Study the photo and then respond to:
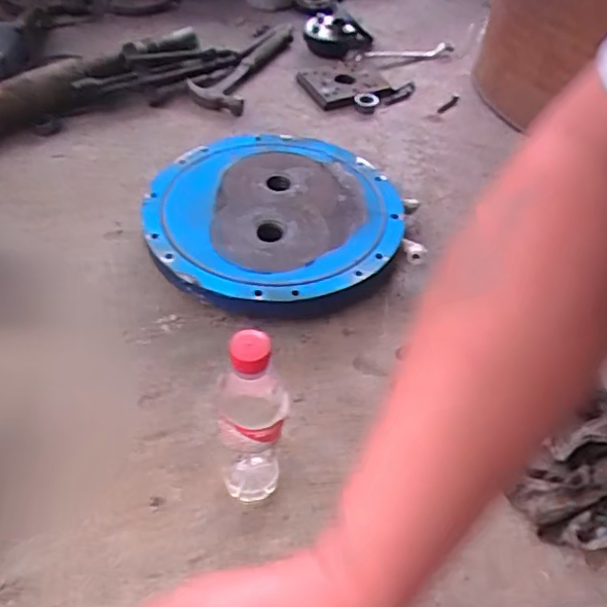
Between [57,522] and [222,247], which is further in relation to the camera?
[222,247]

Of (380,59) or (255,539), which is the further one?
(380,59)

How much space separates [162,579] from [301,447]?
7.55 inches

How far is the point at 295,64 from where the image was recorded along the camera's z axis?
1.380 meters

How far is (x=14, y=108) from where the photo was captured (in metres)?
1.062

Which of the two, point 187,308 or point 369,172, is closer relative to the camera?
point 187,308

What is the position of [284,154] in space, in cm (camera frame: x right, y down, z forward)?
(-3.1, -24.0, 97.2)

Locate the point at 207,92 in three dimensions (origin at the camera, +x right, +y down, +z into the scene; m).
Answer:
(-0.194, -0.427, 1.216)

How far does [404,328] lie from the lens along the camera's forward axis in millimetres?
788

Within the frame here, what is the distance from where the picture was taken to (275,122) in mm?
1224

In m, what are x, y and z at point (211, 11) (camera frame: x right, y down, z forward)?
(-0.275, -0.871, 1.798)

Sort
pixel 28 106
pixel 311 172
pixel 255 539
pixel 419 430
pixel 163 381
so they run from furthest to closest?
pixel 28 106
pixel 311 172
pixel 163 381
pixel 255 539
pixel 419 430

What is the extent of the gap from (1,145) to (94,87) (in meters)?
0.213

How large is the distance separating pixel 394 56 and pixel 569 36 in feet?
1.351

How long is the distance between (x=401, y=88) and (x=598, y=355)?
1121 mm

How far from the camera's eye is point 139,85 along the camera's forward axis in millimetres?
1217

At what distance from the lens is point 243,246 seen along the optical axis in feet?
2.625

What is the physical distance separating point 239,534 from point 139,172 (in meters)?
0.670

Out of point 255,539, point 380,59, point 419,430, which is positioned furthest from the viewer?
point 380,59

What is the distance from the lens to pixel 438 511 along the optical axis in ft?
0.899

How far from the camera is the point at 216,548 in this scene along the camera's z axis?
0.575m

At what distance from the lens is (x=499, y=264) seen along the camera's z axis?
0.299 metres

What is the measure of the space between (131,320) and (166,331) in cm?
4.7
